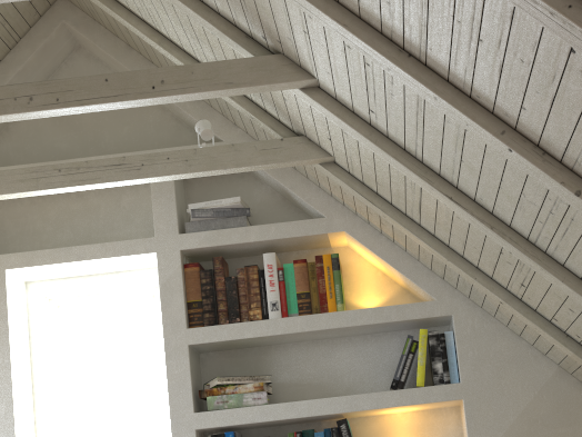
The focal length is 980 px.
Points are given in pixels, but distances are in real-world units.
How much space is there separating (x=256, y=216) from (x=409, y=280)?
29.1 inches

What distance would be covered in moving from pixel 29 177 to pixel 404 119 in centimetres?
150

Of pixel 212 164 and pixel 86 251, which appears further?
pixel 86 251

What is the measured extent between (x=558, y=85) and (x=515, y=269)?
4.04 ft

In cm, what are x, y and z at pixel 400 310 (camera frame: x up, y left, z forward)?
(-35, -42, 378)

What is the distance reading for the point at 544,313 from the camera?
3.18 metres

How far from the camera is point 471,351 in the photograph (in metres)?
3.70

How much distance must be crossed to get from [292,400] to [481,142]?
1.86 m

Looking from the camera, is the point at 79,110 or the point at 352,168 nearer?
the point at 79,110

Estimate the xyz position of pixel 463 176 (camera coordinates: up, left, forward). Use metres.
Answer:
(0.11, -0.46, 2.65)

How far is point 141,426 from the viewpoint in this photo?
4.13 meters

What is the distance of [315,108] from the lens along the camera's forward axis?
294 cm

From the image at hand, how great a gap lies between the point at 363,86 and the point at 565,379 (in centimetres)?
162

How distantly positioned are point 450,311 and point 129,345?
1406 mm

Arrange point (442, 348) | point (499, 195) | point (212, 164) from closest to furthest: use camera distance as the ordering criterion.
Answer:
point (499, 195), point (212, 164), point (442, 348)

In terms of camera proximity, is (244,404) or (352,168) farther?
(244,404)

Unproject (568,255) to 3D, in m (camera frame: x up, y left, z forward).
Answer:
(-0.09, -0.74, 2.57)

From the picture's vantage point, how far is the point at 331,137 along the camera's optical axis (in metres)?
3.24

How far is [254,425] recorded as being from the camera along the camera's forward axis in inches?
149

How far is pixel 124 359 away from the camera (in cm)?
422

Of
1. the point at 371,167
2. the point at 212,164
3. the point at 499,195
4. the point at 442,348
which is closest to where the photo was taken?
the point at 499,195

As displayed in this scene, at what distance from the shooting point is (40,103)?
293 cm

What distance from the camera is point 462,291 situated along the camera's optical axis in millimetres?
3735
